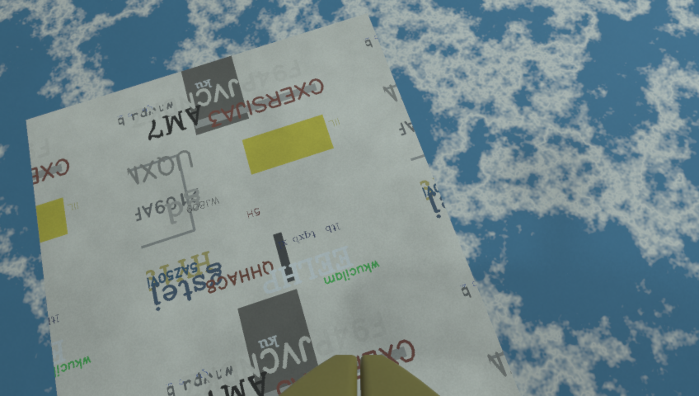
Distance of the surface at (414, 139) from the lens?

The camera is 0.24 m from the surface at (414, 139).

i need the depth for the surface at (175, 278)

Its depth is about 0.22 m.

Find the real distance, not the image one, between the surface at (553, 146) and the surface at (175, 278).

I get 0.21 m.

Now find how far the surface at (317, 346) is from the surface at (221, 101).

Somewhere around 0.15 m.

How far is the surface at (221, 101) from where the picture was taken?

It's roughly 0.25 m from the lens.

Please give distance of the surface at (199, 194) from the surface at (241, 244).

Close to 0.04 m.

